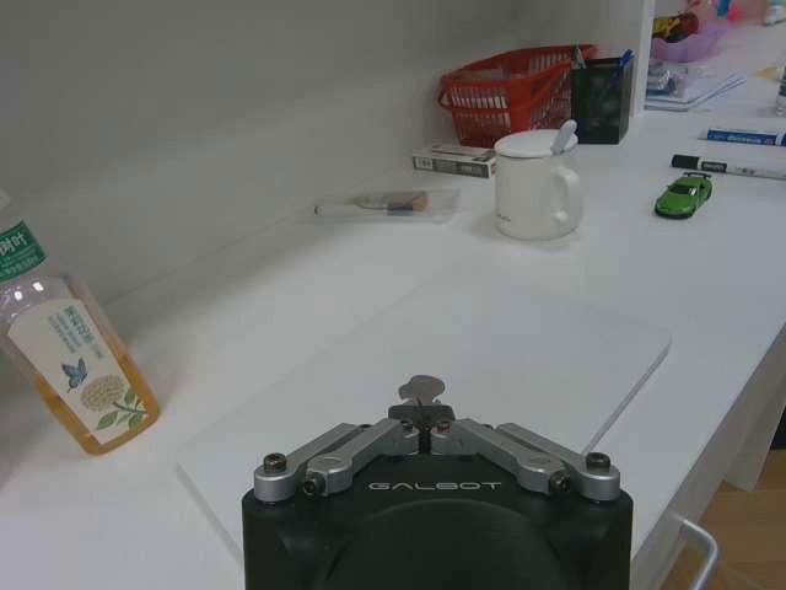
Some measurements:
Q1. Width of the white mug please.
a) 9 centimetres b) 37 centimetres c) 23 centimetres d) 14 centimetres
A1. a

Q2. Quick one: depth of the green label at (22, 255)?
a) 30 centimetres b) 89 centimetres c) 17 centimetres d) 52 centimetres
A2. a

